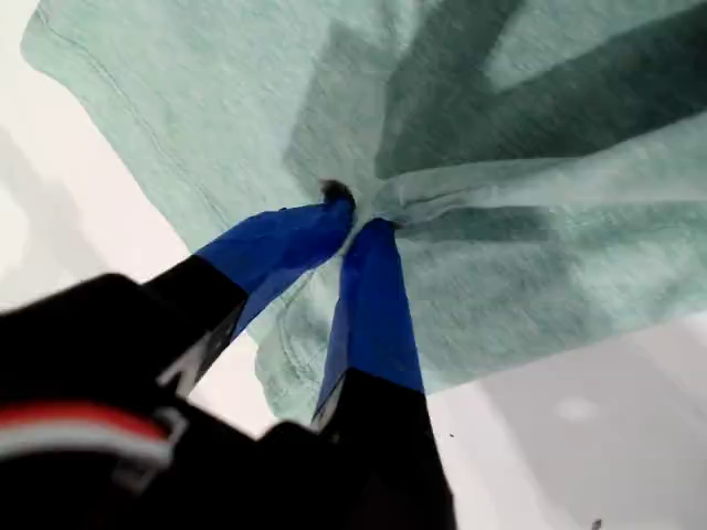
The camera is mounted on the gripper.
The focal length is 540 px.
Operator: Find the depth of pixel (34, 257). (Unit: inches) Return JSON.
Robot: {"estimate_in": 14.4}
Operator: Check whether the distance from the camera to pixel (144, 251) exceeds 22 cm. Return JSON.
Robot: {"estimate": true}
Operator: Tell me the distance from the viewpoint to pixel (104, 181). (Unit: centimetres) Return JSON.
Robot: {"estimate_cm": 29.0}
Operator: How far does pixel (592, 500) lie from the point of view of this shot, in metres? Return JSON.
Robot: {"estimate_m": 0.213}
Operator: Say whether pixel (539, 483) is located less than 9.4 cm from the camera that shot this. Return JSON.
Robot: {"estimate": false}
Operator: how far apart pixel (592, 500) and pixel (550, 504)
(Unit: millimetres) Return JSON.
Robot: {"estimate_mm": 18}
